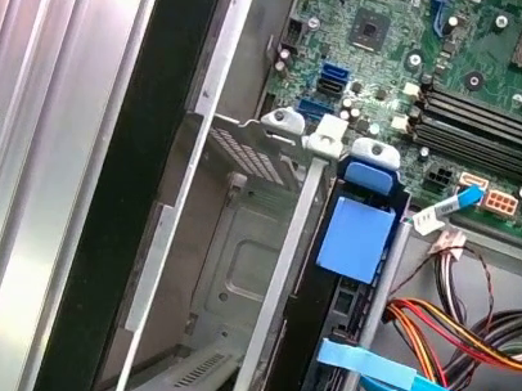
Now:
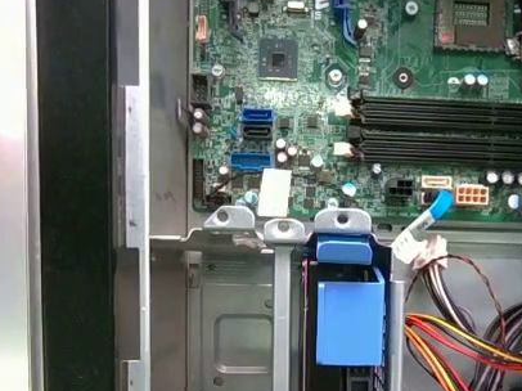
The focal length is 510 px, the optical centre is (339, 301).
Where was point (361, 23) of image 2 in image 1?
[452, 21]
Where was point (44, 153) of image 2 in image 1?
[155, 12]
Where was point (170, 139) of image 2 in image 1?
[253, 65]
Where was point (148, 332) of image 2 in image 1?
[187, 188]
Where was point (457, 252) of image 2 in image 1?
[471, 247]
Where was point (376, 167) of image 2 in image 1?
[424, 151]
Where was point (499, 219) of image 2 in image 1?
[519, 234]
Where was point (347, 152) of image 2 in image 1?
[403, 128]
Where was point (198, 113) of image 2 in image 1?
[284, 54]
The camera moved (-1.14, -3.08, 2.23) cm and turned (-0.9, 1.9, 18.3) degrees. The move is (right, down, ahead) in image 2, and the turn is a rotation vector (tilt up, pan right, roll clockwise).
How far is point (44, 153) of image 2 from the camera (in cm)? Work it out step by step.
Match in image 1: (155, 12)
Lens distortion: small
With the camera's turn undone = (155, 12) rotated by (0.9, -1.9, -18.3) degrees = (49, 74)
Disparity in y = 74 - 153 = -79 px
Pixels from centre = 74 - 301 = -227 px
Depth = (focal length × move down - pixels from centre × move ahead) / disparity = (510 × (-3.08) - (-227) × 2.23) / (-79) = (-1570.8 - (-506.21)) / (-79) = -1064.59 / (-79) = 13.5 cm
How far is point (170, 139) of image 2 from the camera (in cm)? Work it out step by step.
Match in image 1: (253, 65)
Lens distortion: small
With the camera's turn undone = (253, 65) rotated by (0.9, -1.9, -18.3) degrees = (163, 96)
Disparity in y = 96 - 139 = -43 px
Pixels from centre = 96 - 301 = -205 px
Depth = (focal length × move down - pixels from centre × move ahead) / disparity = (510 × (-3.08) - (-205) × 2.23) / (-43) = (-1570.8 - (-457.15)) / (-43) = -1113.65 / (-43) = 25.9 cm
